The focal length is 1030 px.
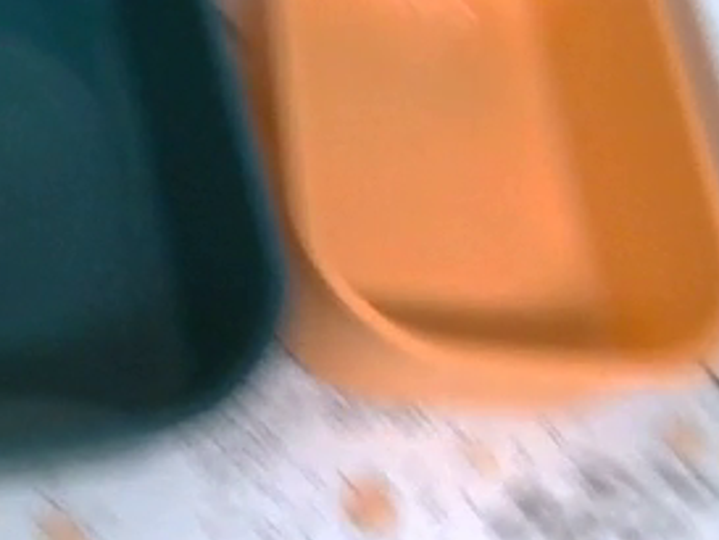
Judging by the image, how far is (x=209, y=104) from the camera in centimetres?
33.2

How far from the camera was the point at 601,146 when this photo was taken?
439mm

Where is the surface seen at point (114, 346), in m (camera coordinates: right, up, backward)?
(-0.082, -0.025, -0.333)

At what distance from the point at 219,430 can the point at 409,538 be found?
74mm

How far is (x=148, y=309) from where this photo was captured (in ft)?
1.131

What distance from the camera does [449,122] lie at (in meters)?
0.444

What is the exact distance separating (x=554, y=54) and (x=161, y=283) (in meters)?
0.217

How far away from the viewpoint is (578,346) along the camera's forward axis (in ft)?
1.356

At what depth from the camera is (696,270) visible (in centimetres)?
38.3

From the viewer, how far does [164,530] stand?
1.031ft

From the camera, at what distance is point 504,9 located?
484 millimetres

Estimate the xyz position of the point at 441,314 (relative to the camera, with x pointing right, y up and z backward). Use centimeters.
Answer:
(2.9, -1.7, -39.4)

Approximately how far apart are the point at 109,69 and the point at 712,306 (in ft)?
0.760

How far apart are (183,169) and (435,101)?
0.454 ft

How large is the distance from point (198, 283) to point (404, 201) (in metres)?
0.110

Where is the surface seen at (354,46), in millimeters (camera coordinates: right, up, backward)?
(-4, 93, -443)

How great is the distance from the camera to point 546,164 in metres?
0.452

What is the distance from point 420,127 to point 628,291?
105mm
